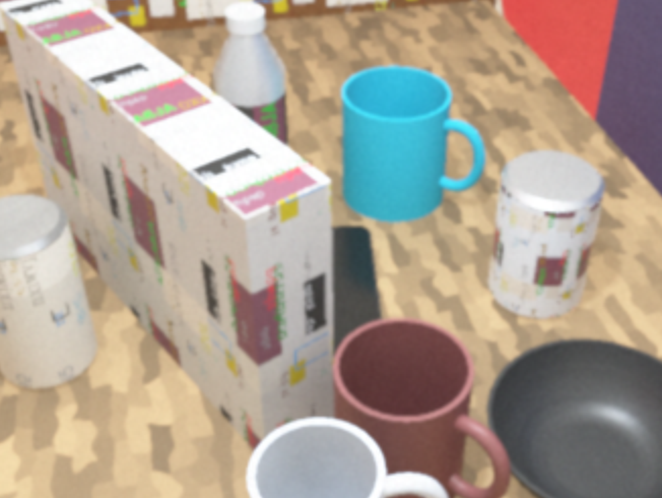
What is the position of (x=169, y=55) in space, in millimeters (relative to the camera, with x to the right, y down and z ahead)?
(-179, -215, 1025)

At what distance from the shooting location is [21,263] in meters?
0.572

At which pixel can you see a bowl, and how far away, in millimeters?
[604, 431], 597 millimeters

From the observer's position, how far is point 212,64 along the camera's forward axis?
101.0 cm

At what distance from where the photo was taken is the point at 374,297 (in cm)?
69.8

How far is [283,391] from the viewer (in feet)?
1.832

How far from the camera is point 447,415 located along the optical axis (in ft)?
1.638

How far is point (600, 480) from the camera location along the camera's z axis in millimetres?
568

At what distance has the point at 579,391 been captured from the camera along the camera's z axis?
2.011ft

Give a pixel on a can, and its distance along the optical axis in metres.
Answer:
[29,289], 0.585 metres

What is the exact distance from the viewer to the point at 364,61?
1013 mm

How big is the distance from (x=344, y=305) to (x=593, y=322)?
0.626 ft

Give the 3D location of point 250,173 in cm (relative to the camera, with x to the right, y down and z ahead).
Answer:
(-4.3, -4.0, 49.3)

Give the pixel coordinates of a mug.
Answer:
(415, 385)
